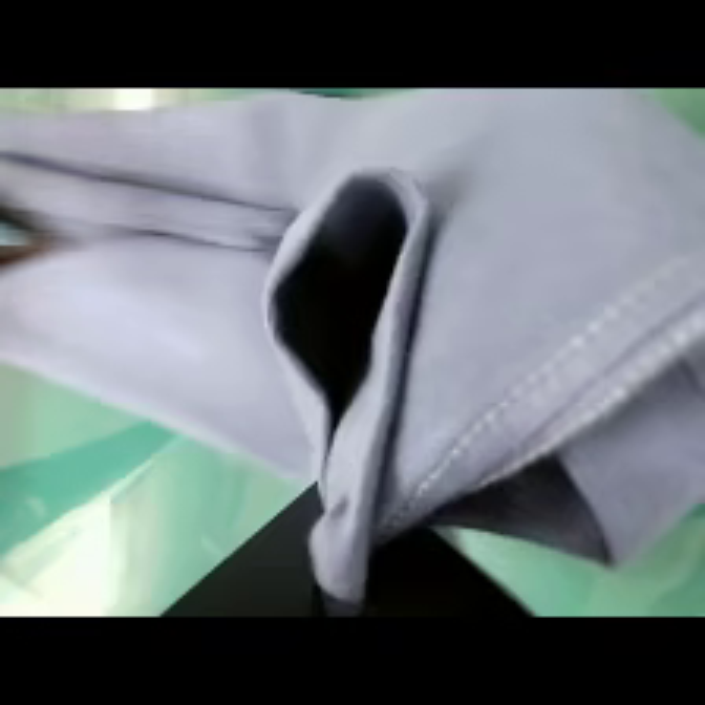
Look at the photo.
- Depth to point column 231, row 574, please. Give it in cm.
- 11.5 cm
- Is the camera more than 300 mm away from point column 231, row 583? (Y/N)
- N
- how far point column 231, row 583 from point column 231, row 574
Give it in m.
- 0.003 m
